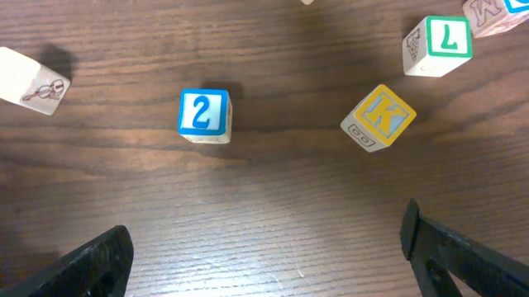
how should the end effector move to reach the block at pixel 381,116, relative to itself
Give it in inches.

right by 2.9, up by 0.7, forward by 3.5

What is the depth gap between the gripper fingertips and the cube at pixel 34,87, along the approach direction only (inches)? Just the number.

4.0

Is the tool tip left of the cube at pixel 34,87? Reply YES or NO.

NO

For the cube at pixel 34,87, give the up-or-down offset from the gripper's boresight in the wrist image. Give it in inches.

up by 1.4

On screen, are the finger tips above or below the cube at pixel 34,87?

below

